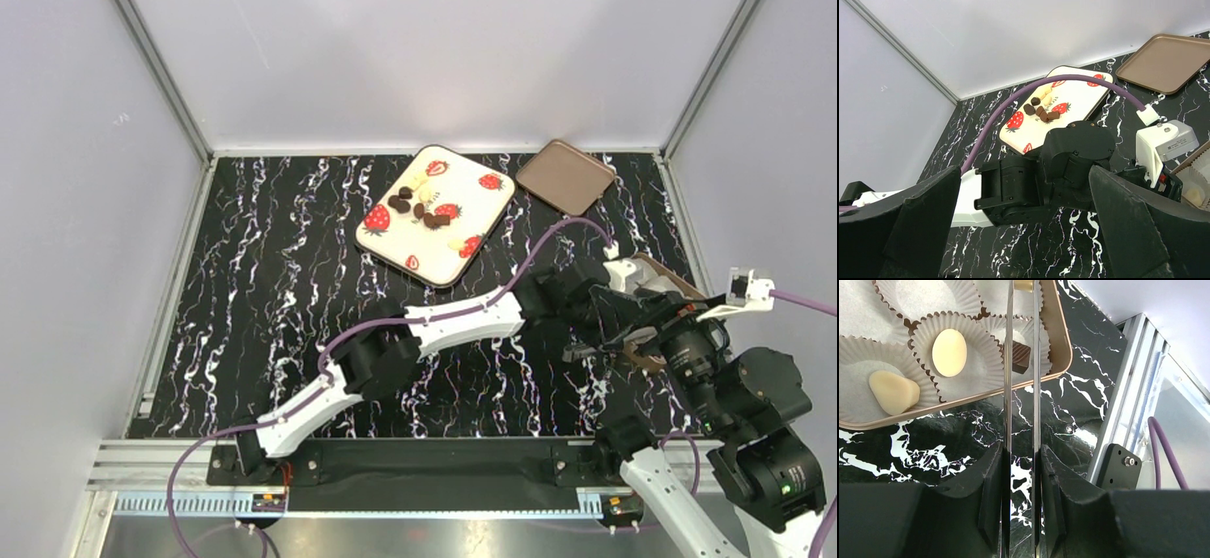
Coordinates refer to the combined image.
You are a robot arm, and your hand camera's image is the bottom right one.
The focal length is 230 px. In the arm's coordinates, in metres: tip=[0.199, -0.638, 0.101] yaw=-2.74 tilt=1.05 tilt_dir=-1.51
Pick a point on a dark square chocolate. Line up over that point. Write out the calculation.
Dark square chocolate: at (1017, 357)
Where the gripper would land: (980, 447)
Error right in the image ≈ 0.026 m
Error up in the image ≈ 0.088 m
Image right, in the arm's axes = (cos(yaw), sin(yaw)) = (cos(-2.74), sin(-2.74)) = (-0.920, -0.391)
Image up, in the arm's axes = (-sin(yaw), cos(yaw)) = (0.391, -0.920)
Move = error right · image right + error up · image up = 0.026 · (-0.920, -0.391) + 0.088 · (0.391, -0.920) = (0.010, -0.091) m
Goal = tip + move = (0.199, -0.638) + (0.010, -0.091) = (0.209, -0.729) m
Distance to move = √(0.010² + (-0.091)²) = 0.092 m
Lined up before the move (within 0.02 m)? 0.092 ≥ 0.02, so no
